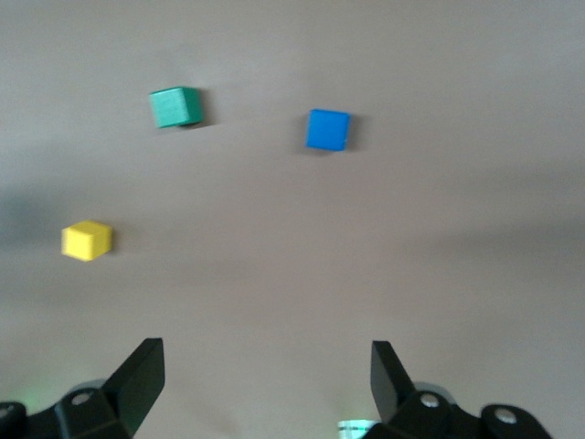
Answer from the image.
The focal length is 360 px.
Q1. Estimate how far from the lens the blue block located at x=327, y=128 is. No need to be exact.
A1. 18in.

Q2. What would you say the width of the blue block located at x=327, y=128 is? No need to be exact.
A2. 2in.

